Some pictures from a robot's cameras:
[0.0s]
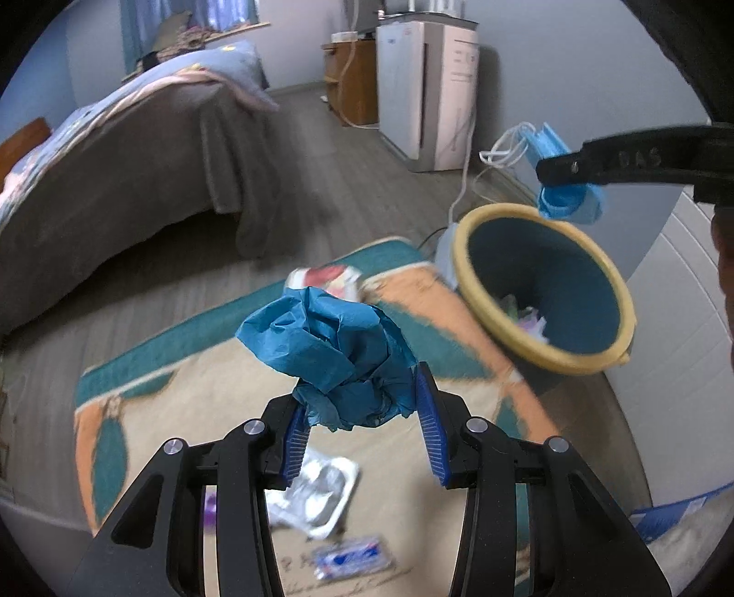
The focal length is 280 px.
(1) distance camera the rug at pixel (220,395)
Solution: 23.4 cm
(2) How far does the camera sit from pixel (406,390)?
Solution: 10.6 cm
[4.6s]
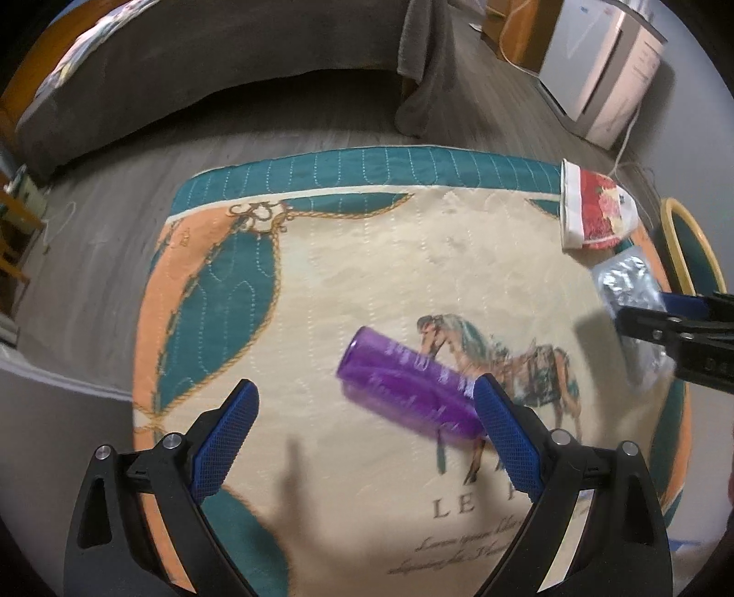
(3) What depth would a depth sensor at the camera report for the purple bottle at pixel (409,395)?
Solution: 12.9 cm
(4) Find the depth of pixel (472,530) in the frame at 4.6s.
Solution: 12.0 cm
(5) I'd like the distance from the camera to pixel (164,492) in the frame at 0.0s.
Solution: 4.1 cm
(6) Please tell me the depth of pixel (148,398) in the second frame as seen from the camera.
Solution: 14.3 cm
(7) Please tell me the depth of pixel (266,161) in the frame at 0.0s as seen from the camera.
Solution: 65.9 cm
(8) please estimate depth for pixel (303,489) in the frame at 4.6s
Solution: 13.2 cm
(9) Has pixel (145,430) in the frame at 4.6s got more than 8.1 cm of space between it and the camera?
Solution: yep
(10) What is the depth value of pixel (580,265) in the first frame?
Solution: 33.5 cm
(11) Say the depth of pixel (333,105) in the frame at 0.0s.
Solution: 139.7 cm
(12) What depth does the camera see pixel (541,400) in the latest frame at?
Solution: 15.1 cm
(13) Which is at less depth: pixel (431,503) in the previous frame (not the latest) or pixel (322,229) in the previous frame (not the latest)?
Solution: pixel (431,503) in the previous frame (not the latest)
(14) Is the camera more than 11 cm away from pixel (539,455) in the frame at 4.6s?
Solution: nope
